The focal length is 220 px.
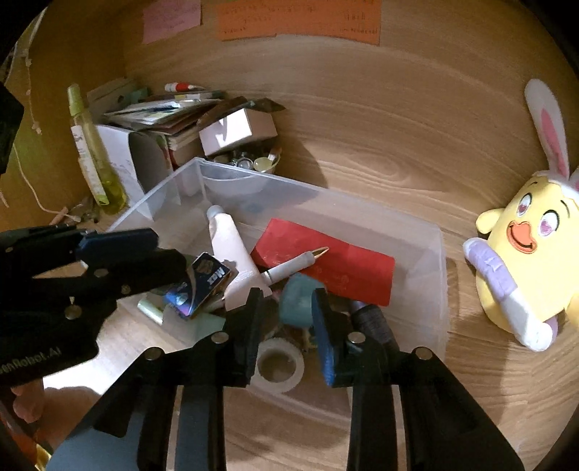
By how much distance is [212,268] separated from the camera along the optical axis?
0.16m

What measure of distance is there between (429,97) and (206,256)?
274 mm

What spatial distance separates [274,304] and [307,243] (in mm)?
67

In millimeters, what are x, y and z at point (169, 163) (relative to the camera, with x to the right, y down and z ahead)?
(-149, -99, 248)

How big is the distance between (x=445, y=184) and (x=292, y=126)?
0.702 feet

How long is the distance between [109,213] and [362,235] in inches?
14.43

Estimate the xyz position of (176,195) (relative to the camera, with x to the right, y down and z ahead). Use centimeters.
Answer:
(-11.3, -4.7, 21.1)

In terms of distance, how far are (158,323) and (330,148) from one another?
0.28 metres

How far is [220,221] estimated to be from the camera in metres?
0.22

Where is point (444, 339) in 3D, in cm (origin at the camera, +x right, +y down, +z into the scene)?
(9.3, 5.8, 9.7)

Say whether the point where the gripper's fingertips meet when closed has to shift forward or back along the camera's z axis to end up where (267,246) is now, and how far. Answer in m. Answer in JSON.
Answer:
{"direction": "forward", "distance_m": 0.070}

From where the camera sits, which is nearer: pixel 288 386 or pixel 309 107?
pixel 288 386

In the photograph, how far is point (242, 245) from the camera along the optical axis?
19.0 centimetres

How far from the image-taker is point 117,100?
252 mm

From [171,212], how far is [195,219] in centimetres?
3.8

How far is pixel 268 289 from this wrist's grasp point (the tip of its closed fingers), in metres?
0.03

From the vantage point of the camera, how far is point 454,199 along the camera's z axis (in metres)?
0.23

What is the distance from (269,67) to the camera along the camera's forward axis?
0.715 feet

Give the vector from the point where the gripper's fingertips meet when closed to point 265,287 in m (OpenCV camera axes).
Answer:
(-0.015, -0.003, 0.030)

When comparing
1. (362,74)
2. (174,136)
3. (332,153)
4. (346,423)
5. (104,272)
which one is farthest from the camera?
(332,153)

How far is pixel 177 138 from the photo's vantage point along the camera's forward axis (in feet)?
0.74

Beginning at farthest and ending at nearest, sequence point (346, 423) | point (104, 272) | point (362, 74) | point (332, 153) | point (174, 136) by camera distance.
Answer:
point (332, 153)
point (174, 136)
point (362, 74)
point (346, 423)
point (104, 272)

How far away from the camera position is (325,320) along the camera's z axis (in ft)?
0.30

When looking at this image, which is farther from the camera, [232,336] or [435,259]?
[435,259]

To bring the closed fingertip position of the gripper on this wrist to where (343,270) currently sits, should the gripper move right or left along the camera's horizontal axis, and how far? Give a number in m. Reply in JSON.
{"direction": "right", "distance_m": 0.048}

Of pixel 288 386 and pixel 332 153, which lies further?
pixel 332 153

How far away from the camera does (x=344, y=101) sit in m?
0.22
